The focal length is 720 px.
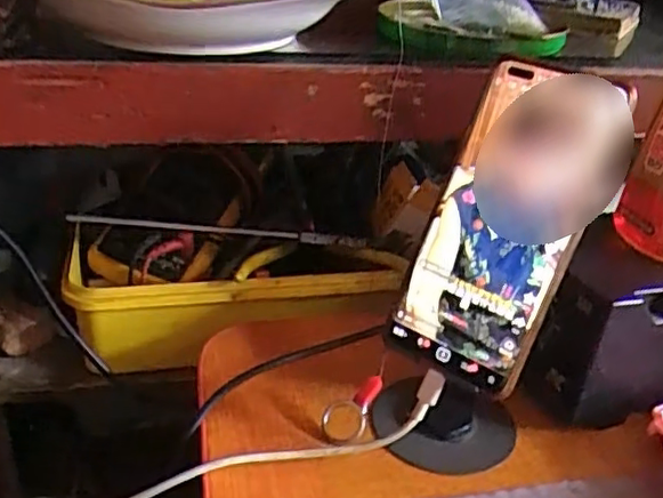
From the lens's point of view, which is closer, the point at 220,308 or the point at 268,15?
the point at 268,15

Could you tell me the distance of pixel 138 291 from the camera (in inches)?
19.53

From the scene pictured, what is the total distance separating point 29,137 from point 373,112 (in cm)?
20.8

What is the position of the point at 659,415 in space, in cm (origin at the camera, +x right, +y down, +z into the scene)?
(18.2, 9.2, 39.3)

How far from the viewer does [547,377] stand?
0.420 m

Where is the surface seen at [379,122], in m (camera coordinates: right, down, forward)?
(0.031, -0.083, 0.470)

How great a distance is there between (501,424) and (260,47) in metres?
0.262

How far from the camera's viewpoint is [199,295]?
508 millimetres

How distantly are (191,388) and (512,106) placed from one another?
32.2 centimetres

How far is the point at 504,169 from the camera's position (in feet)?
1.212

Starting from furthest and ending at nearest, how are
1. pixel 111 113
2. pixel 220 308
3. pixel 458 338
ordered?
pixel 220 308 → pixel 111 113 → pixel 458 338

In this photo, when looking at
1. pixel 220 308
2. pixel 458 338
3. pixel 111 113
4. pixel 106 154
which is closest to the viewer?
pixel 458 338

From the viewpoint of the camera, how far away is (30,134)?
16.50 inches

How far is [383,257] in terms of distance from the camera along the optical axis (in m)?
0.566

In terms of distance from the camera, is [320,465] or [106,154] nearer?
[320,465]

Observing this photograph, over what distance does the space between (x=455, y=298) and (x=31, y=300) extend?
33.3cm

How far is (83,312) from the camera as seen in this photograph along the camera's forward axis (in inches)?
19.60

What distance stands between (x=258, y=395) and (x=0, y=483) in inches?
9.52

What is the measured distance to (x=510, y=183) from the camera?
366 mm

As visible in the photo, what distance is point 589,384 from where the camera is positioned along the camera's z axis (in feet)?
1.305

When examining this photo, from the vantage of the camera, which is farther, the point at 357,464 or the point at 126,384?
the point at 126,384

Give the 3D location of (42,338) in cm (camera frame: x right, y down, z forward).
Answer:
(-22.3, 6.9, 55.6)

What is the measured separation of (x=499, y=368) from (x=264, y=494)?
5.33 inches
